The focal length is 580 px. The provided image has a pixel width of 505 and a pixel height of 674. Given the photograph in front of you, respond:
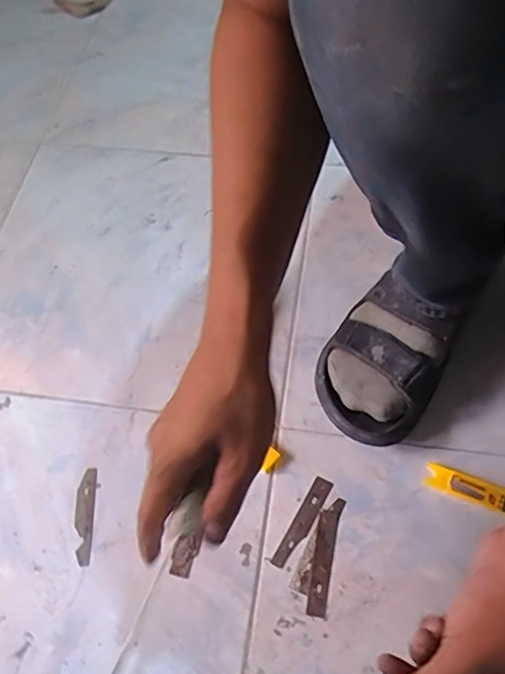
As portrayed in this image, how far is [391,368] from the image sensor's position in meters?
0.566

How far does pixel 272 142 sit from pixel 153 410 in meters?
0.311

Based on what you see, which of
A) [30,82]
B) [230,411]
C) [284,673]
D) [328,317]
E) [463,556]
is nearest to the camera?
[230,411]

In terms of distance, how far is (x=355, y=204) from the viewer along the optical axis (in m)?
0.741

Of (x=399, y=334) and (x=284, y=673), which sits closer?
(x=284, y=673)

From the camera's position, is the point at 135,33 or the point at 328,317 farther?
the point at 135,33

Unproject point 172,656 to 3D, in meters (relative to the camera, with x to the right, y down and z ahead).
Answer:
(-0.069, 0.276, 0.472)

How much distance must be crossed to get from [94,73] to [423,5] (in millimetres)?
804

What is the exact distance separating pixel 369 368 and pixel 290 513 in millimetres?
162

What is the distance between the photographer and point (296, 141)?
1.379 ft

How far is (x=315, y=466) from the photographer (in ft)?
1.861

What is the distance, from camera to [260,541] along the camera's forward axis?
524 millimetres

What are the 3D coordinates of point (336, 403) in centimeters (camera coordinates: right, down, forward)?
(8.3, 6.7, 57.2)

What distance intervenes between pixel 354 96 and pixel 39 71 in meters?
0.793

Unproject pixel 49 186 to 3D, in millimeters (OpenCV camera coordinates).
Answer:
(-266, -195, 771)

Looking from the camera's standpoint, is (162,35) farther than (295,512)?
Yes

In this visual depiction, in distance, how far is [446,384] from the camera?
60.3 centimetres

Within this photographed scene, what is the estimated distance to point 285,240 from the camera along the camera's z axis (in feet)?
1.338

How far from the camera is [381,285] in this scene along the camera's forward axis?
1.976ft

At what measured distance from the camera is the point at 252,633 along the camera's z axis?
482mm

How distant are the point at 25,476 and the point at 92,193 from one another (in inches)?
15.25

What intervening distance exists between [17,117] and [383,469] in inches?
28.04

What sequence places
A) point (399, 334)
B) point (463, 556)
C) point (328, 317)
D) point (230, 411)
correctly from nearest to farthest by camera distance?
point (230, 411)
point (463, 556)
point (399, 334)
point (328, 317)
